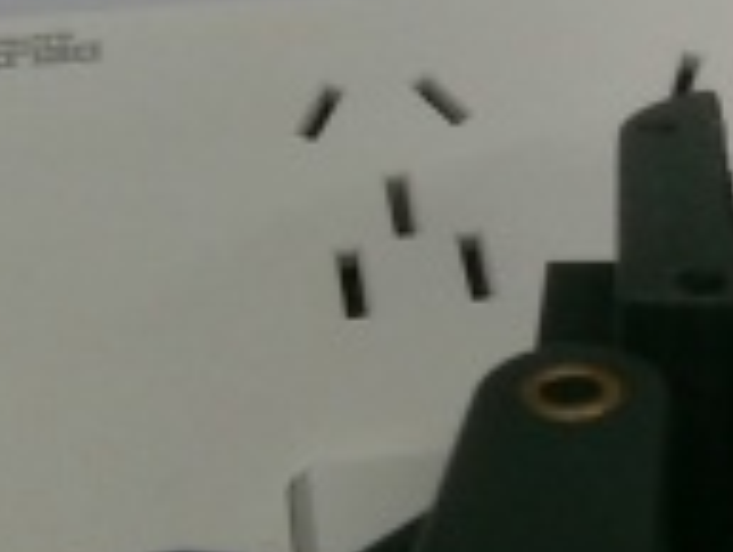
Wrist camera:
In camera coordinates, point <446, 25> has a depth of 15.1 cm.
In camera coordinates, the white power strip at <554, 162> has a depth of 13.9 cm.
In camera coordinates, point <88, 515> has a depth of 11.8 cm.
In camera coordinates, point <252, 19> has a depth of 15.1 cm.
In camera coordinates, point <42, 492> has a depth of 11.9 cm.
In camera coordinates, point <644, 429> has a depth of 6.6 cm.
